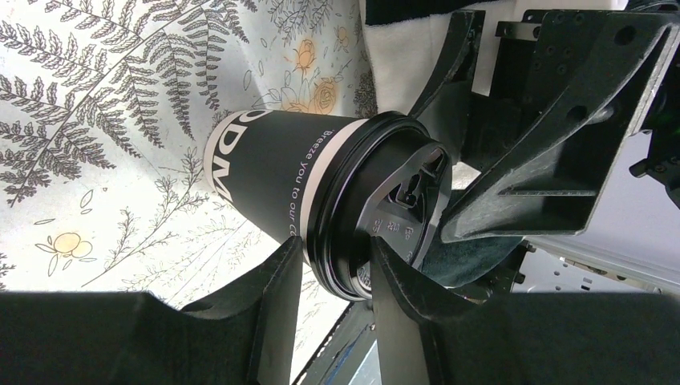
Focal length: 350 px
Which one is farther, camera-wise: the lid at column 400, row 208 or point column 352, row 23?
Point column 352, row 23, I'd say.
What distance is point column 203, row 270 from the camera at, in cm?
About 22.7 centimetres from the camera.
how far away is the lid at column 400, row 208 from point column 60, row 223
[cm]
Around 15.4 centimetres, point to point.
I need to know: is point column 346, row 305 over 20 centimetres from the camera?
yes
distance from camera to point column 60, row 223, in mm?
It's 155 millimetres away.
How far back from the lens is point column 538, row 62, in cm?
Roughly 18.4 centimetres.
